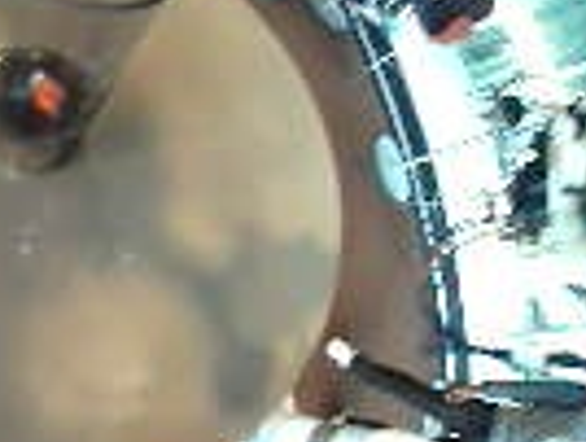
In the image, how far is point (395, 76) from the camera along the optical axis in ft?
10.252

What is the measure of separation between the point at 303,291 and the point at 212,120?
317mm

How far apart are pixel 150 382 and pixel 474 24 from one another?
3052 mm

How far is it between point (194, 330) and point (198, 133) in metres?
0.280

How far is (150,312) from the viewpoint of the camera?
34.6 cm

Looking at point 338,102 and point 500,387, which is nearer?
point 500,387

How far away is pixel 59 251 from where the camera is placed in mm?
283

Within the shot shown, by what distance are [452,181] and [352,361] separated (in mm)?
2160

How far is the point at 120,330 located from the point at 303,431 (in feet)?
1.041

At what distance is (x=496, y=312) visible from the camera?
10.196ft

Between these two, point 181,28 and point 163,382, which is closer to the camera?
point 163,382

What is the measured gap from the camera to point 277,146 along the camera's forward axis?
0.586 meters

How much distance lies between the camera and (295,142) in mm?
627

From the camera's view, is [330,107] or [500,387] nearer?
[500,387]

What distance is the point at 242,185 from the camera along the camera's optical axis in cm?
50.0

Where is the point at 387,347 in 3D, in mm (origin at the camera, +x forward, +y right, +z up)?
(2286, 708, -909)

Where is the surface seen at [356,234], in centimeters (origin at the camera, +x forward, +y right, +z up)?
(225.4, 43.7, -8.7)

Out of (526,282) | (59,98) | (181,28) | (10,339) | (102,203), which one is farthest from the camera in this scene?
(526,282)

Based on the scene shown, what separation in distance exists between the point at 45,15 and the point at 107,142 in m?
0.263

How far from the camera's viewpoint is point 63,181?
301 millimetres

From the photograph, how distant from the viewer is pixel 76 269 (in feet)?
0.963

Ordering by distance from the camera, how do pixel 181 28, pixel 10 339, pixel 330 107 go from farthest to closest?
pixel 330 107 → pixel 181 28 → pixel 10 339

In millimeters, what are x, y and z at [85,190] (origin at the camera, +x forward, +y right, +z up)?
(318, -230, 38)
